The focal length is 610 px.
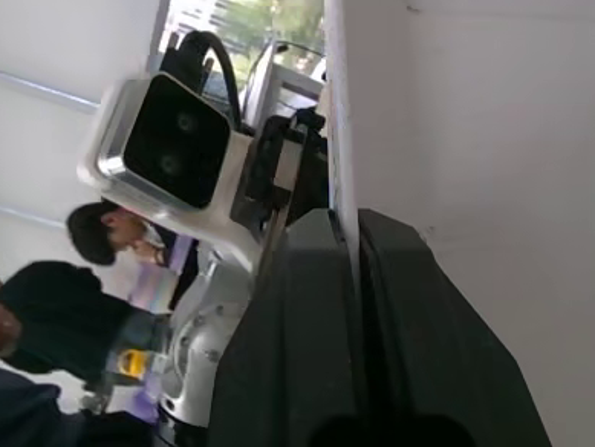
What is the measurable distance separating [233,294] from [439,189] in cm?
18.9

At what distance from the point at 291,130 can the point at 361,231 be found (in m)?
0.136

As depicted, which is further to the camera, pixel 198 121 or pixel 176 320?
pixel 176 320

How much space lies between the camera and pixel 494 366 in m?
0.067

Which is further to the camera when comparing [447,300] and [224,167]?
[224,167]

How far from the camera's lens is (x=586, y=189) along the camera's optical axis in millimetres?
139

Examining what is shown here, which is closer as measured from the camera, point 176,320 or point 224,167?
point 224,167

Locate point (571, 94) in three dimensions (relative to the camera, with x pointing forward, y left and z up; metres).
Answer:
(0.149, -0.068, 0.032)

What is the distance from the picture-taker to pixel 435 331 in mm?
68

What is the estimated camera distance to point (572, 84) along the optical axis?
15.0 centimetres

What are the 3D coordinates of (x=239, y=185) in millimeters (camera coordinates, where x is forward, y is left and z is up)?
(232, 22, 15)

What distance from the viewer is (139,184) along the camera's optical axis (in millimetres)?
213

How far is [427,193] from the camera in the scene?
138mm

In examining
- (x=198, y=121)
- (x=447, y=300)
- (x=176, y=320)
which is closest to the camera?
(x=447, y=300)

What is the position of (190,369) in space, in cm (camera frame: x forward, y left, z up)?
(31.2, 5.4, -7.4)

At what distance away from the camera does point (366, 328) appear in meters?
0.075

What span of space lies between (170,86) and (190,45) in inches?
1.26

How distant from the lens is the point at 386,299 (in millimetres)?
72

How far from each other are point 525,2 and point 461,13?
0.019 metres

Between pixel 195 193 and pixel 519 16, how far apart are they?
0.417 ft

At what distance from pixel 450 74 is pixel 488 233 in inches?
1.66

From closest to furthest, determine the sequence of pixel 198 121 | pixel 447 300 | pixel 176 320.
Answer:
pixel 447 300, pixel 198 121, pixel 176 320

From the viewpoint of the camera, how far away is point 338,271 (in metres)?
0.075
